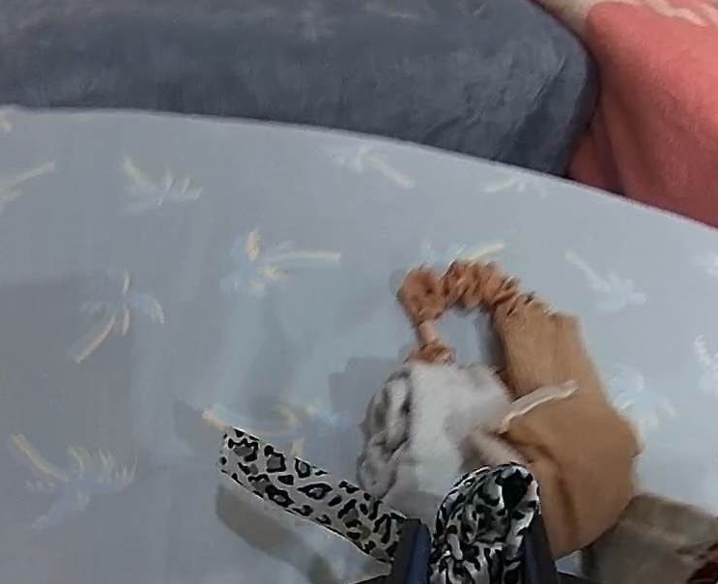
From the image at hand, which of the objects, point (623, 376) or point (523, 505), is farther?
point (623, 376)

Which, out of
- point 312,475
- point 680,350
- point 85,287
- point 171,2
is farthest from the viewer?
point 171,2

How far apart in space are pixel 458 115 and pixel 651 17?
0.266m

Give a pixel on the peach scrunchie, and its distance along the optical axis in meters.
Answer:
[455, 300], 0.272 meters

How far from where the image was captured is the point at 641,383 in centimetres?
27.6

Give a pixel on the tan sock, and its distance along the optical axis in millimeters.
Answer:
[567, 449], 174 millimeters

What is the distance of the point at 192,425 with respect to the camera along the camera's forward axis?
0.219m

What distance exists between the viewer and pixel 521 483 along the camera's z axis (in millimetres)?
127

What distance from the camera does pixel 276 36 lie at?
45.1cm

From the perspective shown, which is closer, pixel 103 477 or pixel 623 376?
pixel 103 477

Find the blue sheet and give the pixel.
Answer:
(30, 430)

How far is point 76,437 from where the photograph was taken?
20.7cm

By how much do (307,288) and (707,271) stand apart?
0.890 ft

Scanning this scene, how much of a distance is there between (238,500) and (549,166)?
59.4 cm

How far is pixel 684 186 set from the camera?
51.4 centimetres

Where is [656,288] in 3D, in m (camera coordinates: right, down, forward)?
(0.178, -0.006, 0.328)

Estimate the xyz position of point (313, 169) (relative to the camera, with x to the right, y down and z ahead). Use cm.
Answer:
(-2.7, -6.8, 32.8)

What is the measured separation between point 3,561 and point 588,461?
8.27 inches

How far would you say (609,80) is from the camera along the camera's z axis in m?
0.583

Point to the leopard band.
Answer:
[476,573]

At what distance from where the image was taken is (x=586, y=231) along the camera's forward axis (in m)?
0.346

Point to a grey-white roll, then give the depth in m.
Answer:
(413, 430), 0.192 m
